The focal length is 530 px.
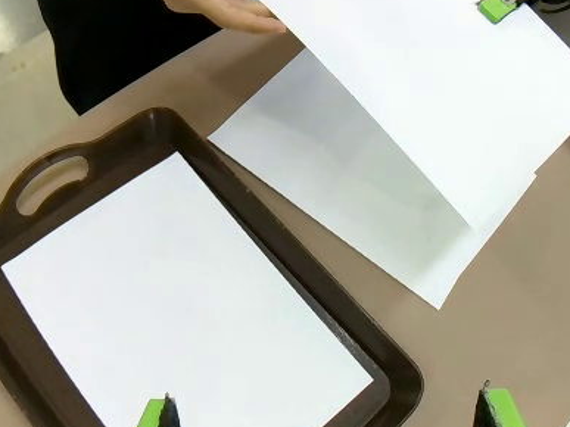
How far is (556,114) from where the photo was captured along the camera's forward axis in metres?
0.452

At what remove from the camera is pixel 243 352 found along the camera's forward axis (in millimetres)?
459

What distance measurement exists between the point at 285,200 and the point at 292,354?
15.6 cm

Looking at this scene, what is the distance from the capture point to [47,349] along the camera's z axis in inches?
17.04

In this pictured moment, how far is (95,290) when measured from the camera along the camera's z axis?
46.1 centimetres

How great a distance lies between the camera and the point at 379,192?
55.6cm

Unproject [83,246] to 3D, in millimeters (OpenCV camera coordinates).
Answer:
(-191, 30, 478)

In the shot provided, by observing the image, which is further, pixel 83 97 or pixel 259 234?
pixel 83 97

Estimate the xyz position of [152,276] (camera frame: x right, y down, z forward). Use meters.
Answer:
(-0.122, 0.057, 0.477)

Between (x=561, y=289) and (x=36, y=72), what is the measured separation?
1672 millimetres

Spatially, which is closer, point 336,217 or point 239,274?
point 239,274

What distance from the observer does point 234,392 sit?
1.450ft

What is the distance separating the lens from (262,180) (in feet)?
1.780

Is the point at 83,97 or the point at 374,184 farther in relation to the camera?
the point at 83,97

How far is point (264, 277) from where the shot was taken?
0.491 m

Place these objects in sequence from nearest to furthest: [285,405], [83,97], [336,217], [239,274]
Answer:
[285,405] < [239,274] < [336,217] < [83,97]

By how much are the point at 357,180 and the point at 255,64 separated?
0.608 feet

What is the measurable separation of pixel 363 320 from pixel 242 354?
4.44 inches

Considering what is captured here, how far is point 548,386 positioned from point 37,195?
56.2 cm

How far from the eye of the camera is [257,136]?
0.565 metres

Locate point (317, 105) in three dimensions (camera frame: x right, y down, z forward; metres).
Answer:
(0.036, -0.123, 0.594)

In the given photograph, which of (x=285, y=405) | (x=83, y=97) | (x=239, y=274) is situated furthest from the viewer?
(x=83, y=97)

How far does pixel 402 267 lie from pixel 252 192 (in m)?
0.168
